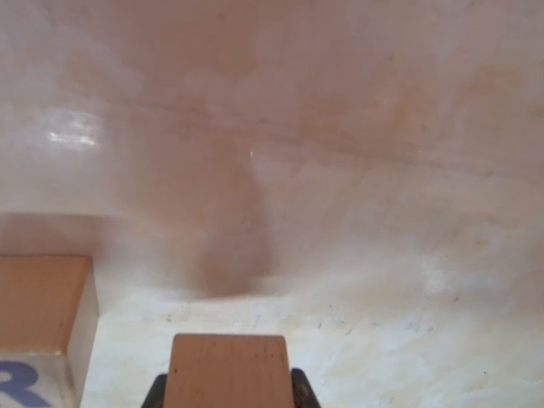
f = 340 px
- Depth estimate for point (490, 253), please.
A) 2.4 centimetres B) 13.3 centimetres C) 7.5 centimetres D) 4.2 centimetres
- B)
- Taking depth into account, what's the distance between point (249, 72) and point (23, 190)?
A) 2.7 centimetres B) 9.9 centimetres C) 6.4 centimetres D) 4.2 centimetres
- C)
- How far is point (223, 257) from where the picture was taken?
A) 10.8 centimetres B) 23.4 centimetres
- A)
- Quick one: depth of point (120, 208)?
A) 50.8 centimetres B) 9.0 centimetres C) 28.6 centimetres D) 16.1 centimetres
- B)
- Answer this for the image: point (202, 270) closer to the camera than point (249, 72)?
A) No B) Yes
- A)
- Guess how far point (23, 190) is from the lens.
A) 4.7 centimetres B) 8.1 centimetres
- B)
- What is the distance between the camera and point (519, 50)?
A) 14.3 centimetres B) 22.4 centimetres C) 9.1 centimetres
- C)
